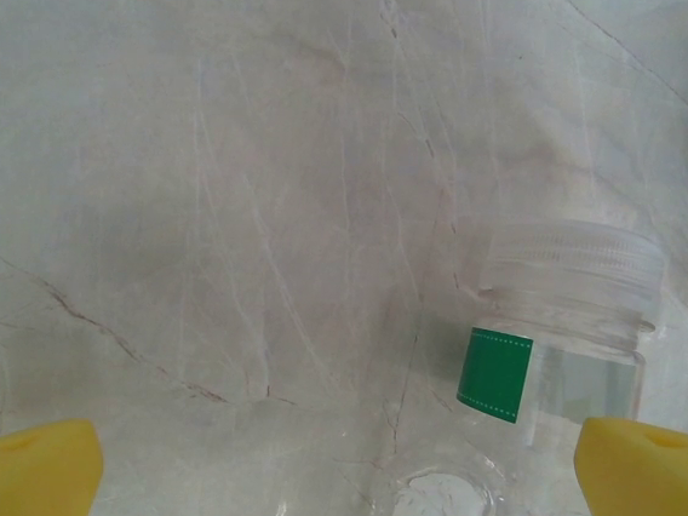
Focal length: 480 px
[INFO] estimated depth of the spot at (x=211, y=424) (centimeters): 11
[INFO] less depth (the spot at (x=519, y=351) vs the spot at (x=12, y=473)): spot at (x=12, y=473)
[INFO] the spot at (x=528, y=487) depth estimate (centimeters): 15
[INFO] the spot at (x=297, y=230) range from camera (centimeters): 12
[INFO] depth reading for the spot at (x=265, y=434) (centimeters): 12
[INFO] the spot at (x=351, y=41) depth from viewpoint (centimeters): 12
[INFO] the spot at (x=351, y=41)–the spot at (x=297, y=230) distance (centimeters): 5
